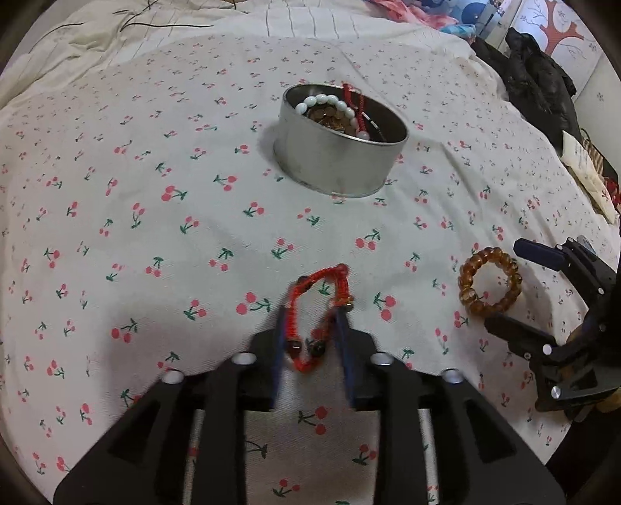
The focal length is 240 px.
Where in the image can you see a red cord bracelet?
[316, 310]

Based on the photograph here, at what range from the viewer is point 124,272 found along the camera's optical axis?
11.2 centimetres

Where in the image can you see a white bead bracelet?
(330, 105)

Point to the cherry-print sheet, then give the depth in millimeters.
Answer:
[155, 194], 134 millimeters

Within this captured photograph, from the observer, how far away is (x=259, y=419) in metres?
0.095

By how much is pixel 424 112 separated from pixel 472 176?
0.410 ft

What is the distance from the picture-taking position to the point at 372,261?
0.463ft

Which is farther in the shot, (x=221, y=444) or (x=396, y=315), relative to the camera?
(x=396, y=315)

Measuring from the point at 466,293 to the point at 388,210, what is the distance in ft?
0.283

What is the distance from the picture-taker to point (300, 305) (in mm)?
125

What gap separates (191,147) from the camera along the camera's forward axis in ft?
0.520

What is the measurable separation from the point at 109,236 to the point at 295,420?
0.522ft

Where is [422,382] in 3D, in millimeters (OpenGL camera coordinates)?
(40, -45, -68)

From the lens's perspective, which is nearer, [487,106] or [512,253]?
[512,253]

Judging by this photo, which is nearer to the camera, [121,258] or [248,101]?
[121,258]

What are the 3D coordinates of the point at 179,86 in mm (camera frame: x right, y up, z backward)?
(-149, 191, -194)

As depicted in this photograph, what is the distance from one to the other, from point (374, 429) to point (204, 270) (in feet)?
0.413

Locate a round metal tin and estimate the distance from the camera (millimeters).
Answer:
(337, 155), 139 millimeters

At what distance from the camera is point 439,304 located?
14.1 centimetres

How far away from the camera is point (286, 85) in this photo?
0.761 feet

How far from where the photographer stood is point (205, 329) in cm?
11.2
